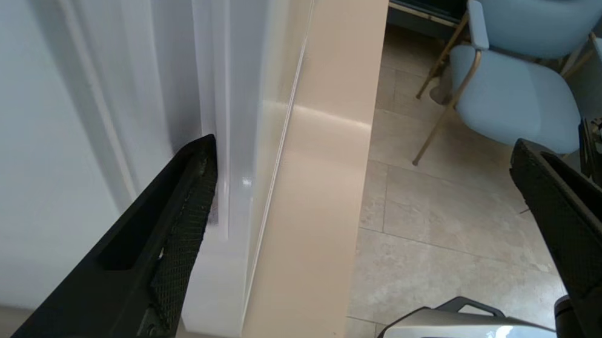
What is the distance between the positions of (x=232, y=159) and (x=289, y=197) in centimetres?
26.6

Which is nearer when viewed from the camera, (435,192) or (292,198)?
(292,198)

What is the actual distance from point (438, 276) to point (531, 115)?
0.692 meters

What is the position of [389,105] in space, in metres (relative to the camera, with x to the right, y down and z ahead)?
(0.426, -0.305, 1.843)

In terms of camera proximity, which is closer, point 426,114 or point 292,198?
point 292,198

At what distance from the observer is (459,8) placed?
1.953 m

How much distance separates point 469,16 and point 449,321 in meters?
1.016

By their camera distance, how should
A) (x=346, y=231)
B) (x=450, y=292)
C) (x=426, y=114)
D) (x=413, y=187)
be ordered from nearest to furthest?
(x=346, y=231) < (x=450, y=292) < (x=413, y=187) < (x=426, y=114)

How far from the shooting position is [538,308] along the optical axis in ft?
4.570

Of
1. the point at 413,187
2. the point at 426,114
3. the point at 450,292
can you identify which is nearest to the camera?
the point at 450,292

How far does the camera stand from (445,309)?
108.6 cm

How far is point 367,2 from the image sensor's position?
2.144 ft

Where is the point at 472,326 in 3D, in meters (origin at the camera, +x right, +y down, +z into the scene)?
(0.458, 0.422, 1.009)

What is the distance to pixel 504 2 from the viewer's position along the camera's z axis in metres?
1.454

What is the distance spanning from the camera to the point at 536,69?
1569mm

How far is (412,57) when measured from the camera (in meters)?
2.107

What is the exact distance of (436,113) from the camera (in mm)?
1880

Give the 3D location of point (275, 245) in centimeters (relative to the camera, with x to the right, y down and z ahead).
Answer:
(-2.2, 6.9, 36.1)

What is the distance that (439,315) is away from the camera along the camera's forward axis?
1.052 metres

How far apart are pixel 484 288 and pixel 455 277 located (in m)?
0.117

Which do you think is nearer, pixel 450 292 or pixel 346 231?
pixel 346 231

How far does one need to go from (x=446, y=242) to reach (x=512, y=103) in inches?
23.01

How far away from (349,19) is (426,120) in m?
1.336
